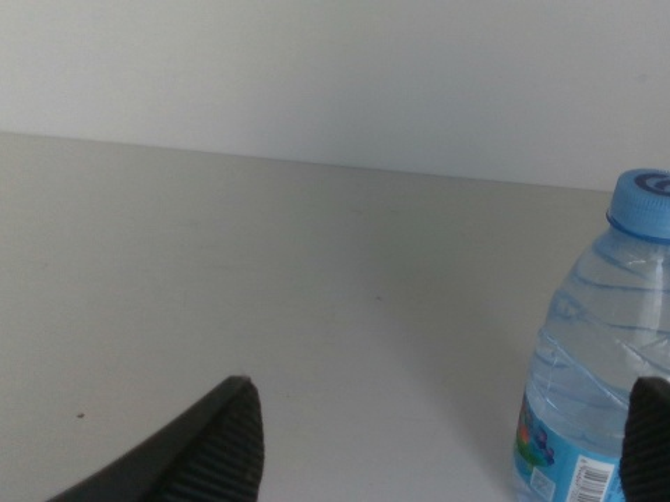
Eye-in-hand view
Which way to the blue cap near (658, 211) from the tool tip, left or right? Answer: right
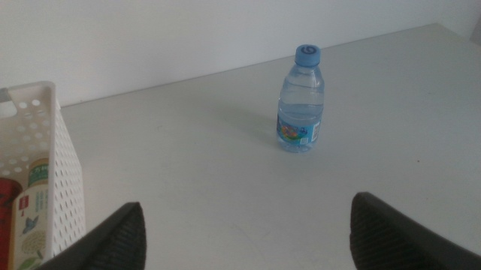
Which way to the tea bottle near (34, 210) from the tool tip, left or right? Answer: left
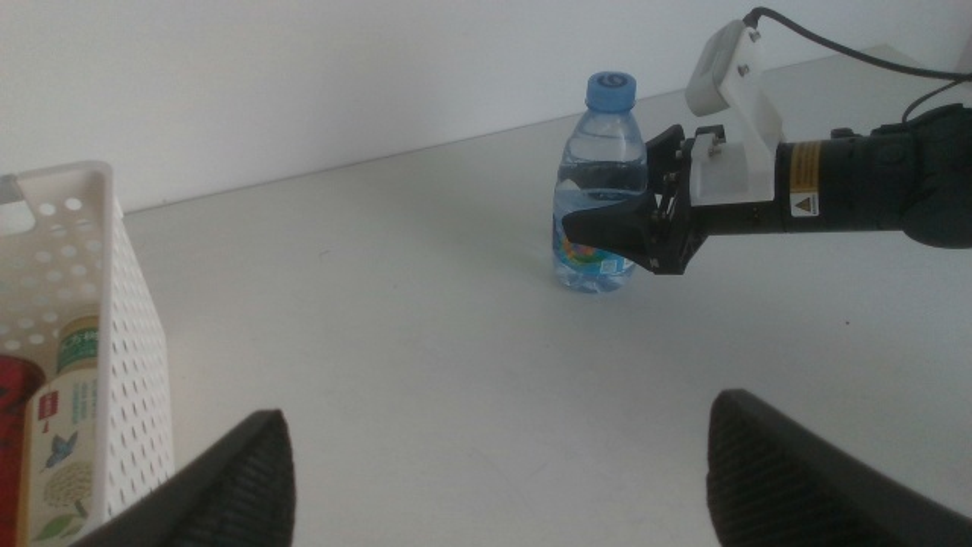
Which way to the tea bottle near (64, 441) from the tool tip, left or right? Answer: left
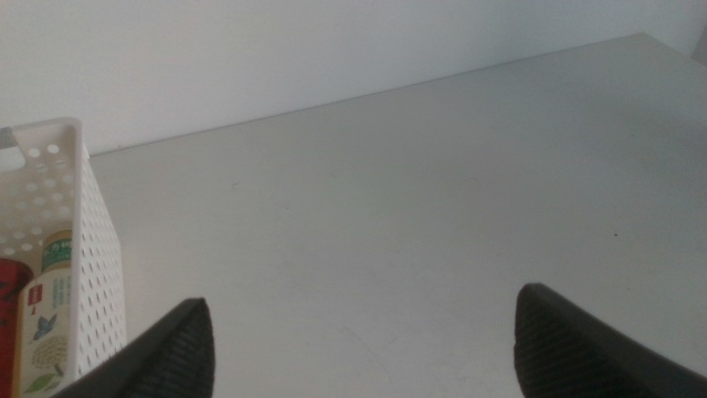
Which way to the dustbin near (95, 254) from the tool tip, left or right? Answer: left
